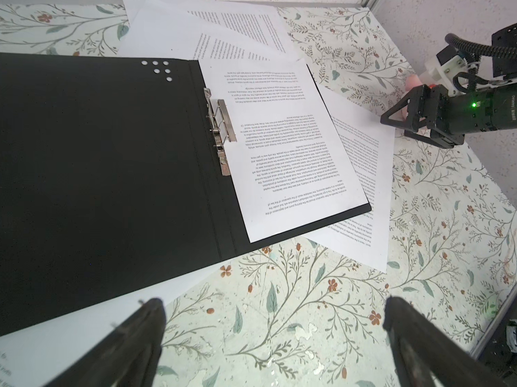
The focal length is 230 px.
(1) How far left or right of the fingertips is the metal clip seen at (220,132)? [inches] Number only. Positive means right.
Solution: -3.3
(2) Forward gap along the tool axis between gripper tips and the metal clip seen at (220,132)? [inches] Number only.
Solution: 10.9
